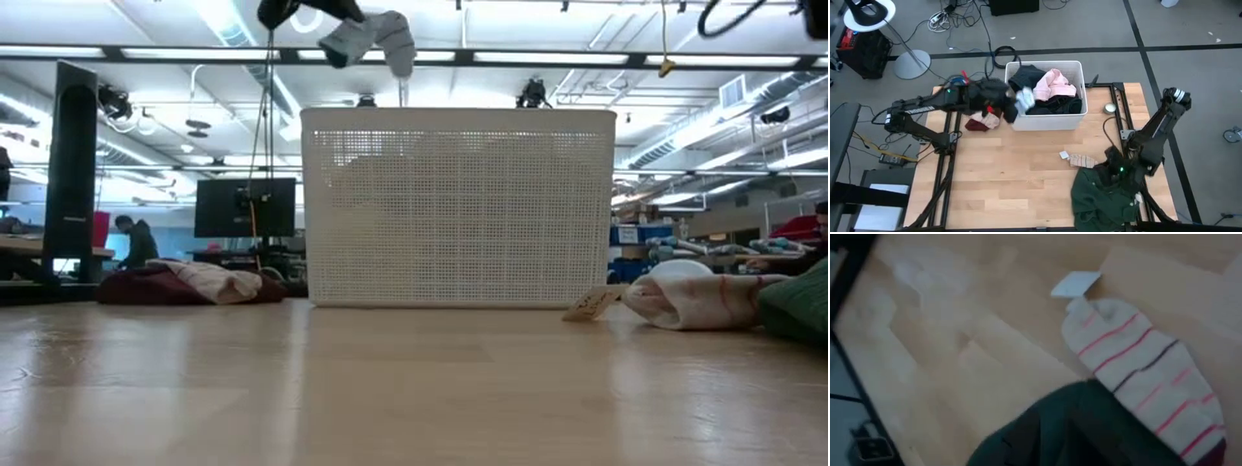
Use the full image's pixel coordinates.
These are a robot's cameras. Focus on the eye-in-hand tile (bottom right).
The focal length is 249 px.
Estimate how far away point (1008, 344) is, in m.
0.301
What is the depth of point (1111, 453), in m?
0.064
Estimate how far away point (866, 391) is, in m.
0.460
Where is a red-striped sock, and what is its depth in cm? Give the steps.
Pixel: (1149, 388)
Opposite edges: (1124, 406), (1185, 345)
Span in pixels = √((1185 - 1124)² + (406 - 345)²) = 86 px
Actual span ≈ 6.9 cm
Depth = focal length · actual span / span in pixels = 249 · 6.9 / 86 = 20.0 cm
